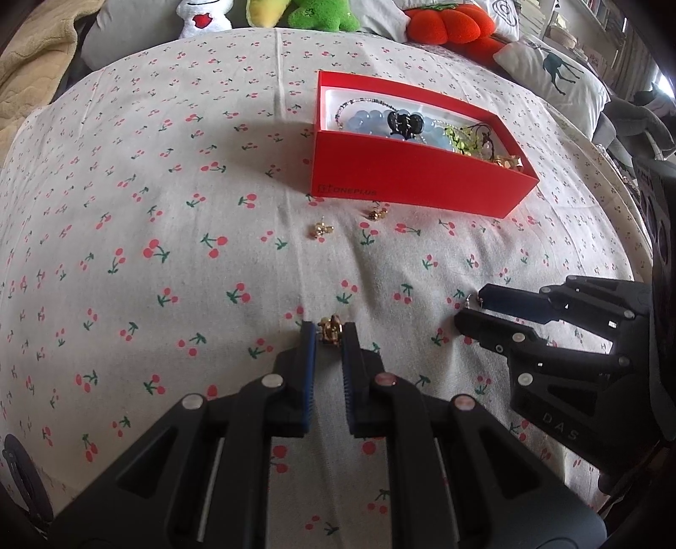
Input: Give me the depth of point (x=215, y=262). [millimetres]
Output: It's about 132 millimetres away.
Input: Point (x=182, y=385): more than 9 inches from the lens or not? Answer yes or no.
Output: no
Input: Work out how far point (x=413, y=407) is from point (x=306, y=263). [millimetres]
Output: About 96 millimetres, straight-line.
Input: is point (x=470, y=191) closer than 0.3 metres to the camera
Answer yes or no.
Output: yes
